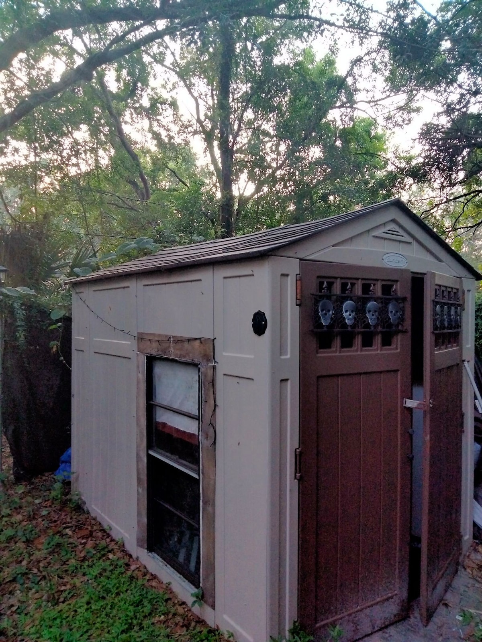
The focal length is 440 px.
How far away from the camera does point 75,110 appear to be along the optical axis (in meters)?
10.3

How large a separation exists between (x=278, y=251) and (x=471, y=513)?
11.8 feet

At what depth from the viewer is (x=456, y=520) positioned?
3951mm

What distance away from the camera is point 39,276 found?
705 cm

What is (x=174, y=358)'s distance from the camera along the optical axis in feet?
11.6

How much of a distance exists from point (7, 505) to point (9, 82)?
885 centimetres

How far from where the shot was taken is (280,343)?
2.62 meters

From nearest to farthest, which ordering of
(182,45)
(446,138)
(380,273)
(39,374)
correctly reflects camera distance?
(380,273)
(39,374)
(446,138)
(182,45)

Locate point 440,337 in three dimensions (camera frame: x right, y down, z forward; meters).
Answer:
(1.62, 0.13, 3.59)

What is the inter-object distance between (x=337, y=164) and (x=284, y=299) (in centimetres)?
1004

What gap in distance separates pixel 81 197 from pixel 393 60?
8.44m

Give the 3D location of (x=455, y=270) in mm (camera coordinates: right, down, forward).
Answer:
(2041, -480, 4191)

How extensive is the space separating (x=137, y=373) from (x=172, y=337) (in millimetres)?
748

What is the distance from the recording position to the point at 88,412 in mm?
5098

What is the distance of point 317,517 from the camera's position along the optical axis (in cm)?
278

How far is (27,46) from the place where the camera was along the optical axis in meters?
9.13

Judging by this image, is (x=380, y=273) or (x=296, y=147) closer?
(x=380, y=273)

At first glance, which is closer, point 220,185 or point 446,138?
point 446,138

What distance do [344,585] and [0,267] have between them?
16.0ft

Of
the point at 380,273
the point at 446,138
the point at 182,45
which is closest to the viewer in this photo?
the point at 380,273

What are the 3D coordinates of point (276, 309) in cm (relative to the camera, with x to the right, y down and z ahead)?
(21, -7, 260)

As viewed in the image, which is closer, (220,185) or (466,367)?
(466,367)

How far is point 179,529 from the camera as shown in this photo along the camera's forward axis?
3.63m
